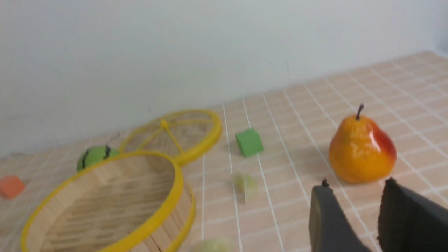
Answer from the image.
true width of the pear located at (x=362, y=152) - 80 mm
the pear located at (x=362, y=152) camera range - 393 mm
